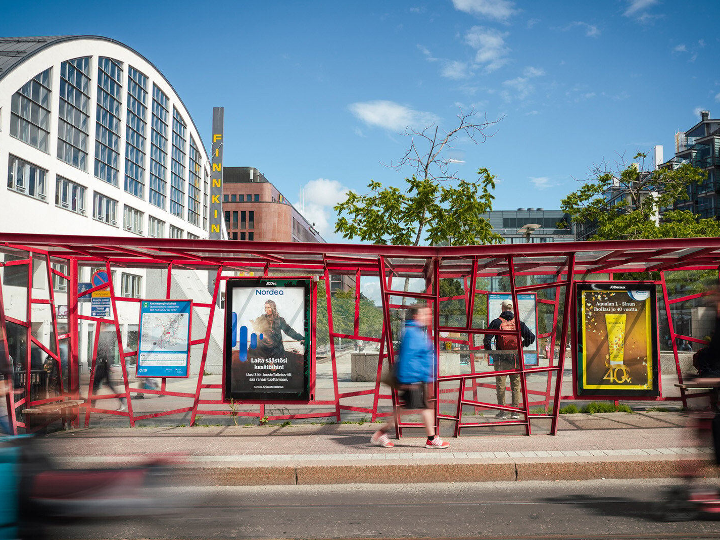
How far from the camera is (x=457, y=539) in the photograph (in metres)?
4.57

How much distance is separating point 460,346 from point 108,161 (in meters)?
40.7

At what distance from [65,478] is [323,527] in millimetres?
2434

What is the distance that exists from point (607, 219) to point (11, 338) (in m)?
24.2

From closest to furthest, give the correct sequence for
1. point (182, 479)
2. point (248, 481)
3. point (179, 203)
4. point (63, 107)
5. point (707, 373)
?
point (182, 479) → point (707, 373) → point (248, 481) → point (63, 107) → point (179, 203)

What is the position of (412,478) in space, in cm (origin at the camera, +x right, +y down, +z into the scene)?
(57, 228, 655)

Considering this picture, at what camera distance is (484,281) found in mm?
11859

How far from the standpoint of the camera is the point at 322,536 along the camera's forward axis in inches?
186

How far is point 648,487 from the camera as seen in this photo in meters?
6.07

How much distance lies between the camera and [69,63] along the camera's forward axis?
39.1 meters

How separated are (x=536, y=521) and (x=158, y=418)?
7679 millimetres

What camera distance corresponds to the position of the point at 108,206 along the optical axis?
44453mm

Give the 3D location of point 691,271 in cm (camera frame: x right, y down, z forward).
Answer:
(687, 3, 1232)

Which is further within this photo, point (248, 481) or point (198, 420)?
point (198, 420)

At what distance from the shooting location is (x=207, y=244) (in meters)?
8.34

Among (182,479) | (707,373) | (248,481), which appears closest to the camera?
(182,479)

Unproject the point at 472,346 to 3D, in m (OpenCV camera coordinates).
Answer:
(1.64, 1.12, 8.77)

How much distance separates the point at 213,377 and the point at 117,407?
264 inches

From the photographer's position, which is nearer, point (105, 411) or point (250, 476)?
point (250, 476)

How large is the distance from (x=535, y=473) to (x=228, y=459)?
3484 millimetres

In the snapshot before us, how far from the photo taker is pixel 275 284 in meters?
9.37

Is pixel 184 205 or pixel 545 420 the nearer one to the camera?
pixel 545 420

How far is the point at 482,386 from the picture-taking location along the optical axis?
10429 mm
